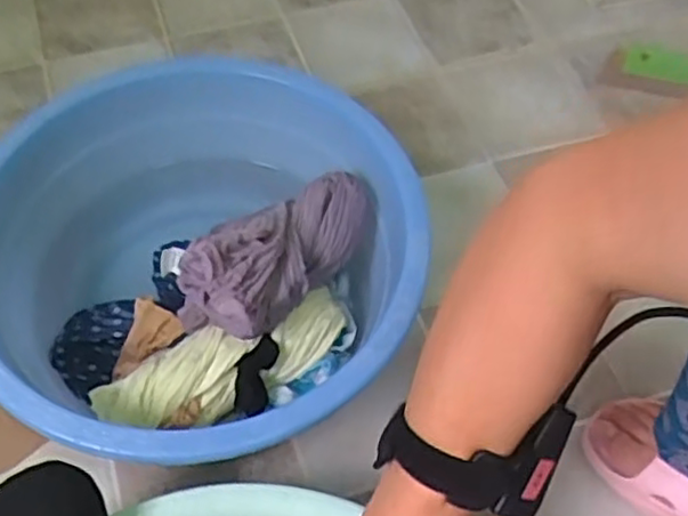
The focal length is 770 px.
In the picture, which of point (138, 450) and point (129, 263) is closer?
point (138, 450)

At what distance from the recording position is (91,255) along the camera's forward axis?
2.321ft

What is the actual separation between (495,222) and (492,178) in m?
0.50

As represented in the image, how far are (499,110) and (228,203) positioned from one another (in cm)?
36.0

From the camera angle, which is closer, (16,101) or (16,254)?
(16,254)

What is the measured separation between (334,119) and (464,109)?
0.28 metres

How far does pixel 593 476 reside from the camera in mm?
667

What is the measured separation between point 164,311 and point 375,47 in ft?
1.56

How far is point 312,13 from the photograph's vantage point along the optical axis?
3.208 feet

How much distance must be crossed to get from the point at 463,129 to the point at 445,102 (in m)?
0.04

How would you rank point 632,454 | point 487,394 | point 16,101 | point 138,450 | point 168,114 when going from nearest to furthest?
point 487,394 < point 138,450 < point 632,454 < point 168,114 < point 16,101

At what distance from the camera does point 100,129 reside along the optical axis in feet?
2.26

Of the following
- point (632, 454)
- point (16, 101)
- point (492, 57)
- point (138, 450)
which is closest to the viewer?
point (138, 450)

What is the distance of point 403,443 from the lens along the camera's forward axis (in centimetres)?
39.5

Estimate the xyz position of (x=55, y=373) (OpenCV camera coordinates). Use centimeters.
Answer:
(-24.2, 9.7, 63.6)

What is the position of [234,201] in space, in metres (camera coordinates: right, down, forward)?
(-0.109, -0.056, 0.759)

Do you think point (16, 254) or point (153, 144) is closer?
point (16, 254)

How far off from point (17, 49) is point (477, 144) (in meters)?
0.57

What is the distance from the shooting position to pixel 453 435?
374 millimetres

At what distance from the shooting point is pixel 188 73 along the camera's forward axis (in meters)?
0.68

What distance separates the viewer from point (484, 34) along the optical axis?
994 mm

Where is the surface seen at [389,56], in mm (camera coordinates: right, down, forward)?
(56, -249, 951)

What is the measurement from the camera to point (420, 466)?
1.257 feet
